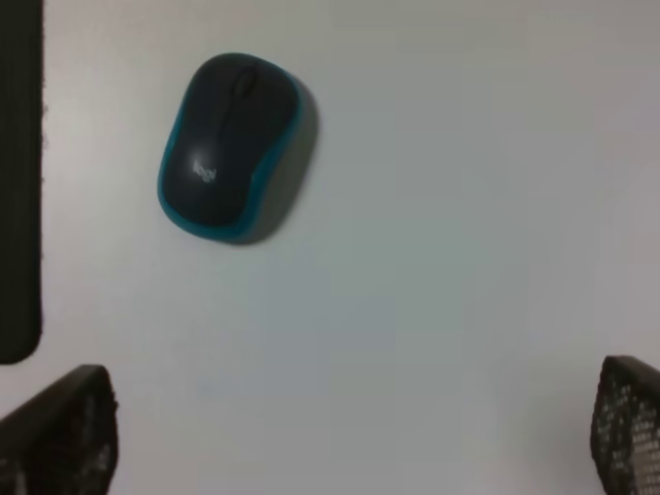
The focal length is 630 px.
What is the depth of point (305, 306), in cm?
34.7
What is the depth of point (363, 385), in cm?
34.5
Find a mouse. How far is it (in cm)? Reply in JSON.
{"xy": [237, 123], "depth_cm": 31.3}
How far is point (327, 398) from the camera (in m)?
0.34
